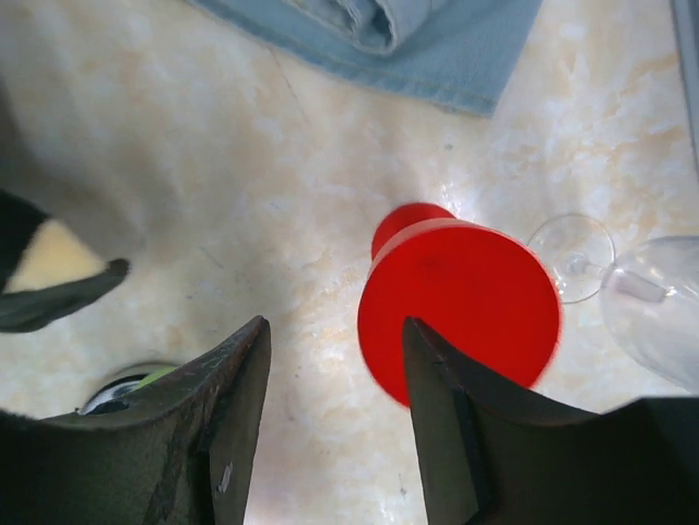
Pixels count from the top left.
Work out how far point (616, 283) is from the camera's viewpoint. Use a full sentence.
Seen from the camera, point (616, 283) lies at a depth of 21.5 cm.
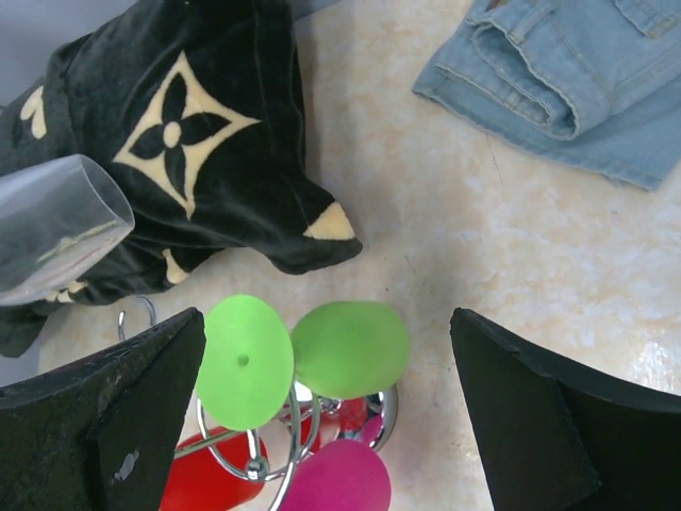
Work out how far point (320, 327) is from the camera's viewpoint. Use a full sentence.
Seen from the camera, point (320, 327) lies at a depth of 31.6 cm.
